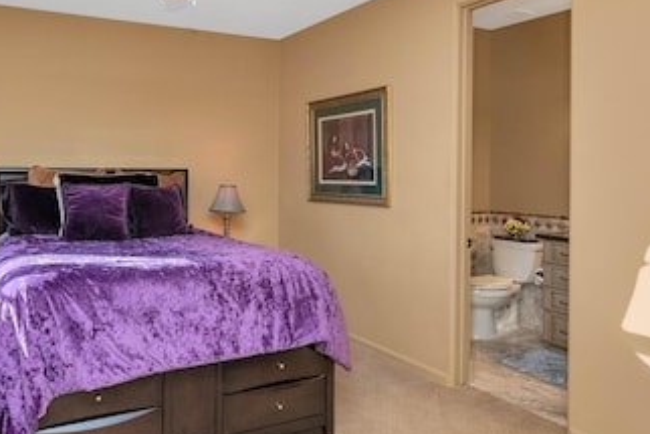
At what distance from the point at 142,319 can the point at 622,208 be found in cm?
225

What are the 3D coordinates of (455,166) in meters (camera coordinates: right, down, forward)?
(0.77, -0.32, 3.75)

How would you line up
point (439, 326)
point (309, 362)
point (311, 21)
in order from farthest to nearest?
point (311, 21)
point (439, 326)
point (309, 362)

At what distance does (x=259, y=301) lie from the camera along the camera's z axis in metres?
2.70

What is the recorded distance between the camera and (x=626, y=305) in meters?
2.96

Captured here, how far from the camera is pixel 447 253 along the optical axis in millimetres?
3836

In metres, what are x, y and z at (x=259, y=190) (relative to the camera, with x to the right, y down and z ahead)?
(-0.65, -0.25, 5.36)

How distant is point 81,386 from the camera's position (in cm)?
220

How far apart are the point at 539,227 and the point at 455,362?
2011 mm

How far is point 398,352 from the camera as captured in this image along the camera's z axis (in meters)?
4.24

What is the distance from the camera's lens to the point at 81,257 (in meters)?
2.79

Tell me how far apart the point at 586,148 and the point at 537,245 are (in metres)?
2.16

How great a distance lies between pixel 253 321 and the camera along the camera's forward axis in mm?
2672

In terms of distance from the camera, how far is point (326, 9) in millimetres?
4444

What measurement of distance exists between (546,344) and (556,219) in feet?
3.47

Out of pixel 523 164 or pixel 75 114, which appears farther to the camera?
pixel 523 164

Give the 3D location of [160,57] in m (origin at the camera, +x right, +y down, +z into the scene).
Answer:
(-1.42, -1.37, 4.66)

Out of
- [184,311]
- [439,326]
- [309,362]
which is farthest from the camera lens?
[439,326]

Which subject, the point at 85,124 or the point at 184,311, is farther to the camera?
the point at 85,124

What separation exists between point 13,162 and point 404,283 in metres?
3.06

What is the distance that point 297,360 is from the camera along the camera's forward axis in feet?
9.50

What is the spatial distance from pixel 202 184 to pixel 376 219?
1.60 m

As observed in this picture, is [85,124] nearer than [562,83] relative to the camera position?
Yes
